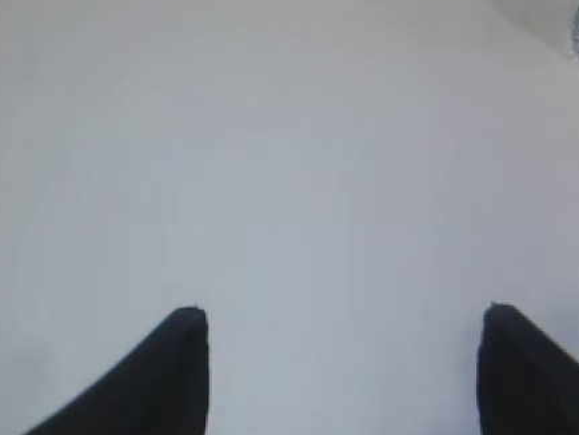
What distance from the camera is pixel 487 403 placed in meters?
0.11

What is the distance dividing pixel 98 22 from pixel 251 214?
0.20 m

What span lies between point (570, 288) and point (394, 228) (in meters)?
0.10

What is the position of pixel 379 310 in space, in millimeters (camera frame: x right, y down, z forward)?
(49, 50, 355)

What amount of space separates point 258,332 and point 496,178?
0.548 feet

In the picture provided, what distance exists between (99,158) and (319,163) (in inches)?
5.41

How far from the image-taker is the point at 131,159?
1.362 feet

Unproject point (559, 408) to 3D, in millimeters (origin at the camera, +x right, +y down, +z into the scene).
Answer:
(35, 25, 84)

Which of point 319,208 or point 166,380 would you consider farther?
point 319,208

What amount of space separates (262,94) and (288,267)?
0.13 meters

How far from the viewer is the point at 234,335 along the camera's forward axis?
0.35 m

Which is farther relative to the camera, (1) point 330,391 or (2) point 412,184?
(2) point 412,184

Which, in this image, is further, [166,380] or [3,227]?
[3,227]

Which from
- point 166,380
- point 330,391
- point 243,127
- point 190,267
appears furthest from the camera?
point 243,127

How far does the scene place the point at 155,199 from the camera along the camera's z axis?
0.40 metres

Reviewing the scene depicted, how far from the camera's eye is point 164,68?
0.45 meters

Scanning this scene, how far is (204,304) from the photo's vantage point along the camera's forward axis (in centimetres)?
36.5

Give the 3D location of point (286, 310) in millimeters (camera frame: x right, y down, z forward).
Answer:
(-2, 50, 360)

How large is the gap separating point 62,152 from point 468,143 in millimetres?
254

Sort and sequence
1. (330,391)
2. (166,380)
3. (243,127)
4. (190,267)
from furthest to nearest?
(243,127) → (190,267) → (330,391) → (166,380)

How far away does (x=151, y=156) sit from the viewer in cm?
41.5

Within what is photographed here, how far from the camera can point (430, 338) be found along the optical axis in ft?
1.13

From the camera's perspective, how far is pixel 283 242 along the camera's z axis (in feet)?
1.24
